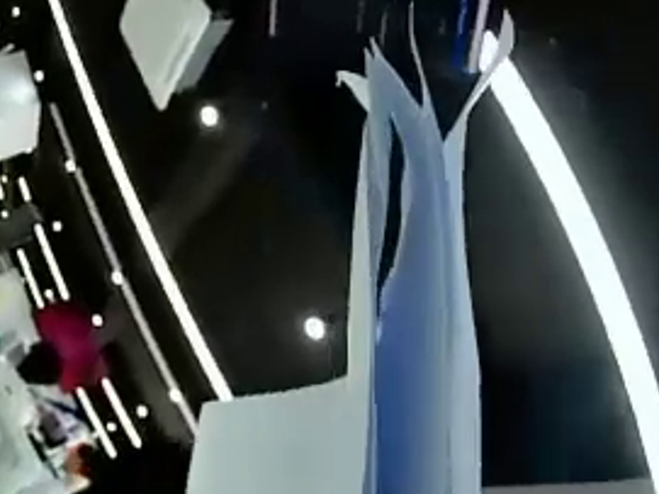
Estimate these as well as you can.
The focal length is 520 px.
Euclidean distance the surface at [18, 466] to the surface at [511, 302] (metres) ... 2.2
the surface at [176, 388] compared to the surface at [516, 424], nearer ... surface at [516, 424]
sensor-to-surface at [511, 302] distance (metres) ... 2.4
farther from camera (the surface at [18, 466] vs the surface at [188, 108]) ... surface at [188, 108]
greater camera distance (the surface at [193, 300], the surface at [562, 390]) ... surface at [193, 300]
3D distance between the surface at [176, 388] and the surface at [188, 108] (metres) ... 3.2
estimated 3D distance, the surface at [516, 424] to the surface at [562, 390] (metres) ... 0.4
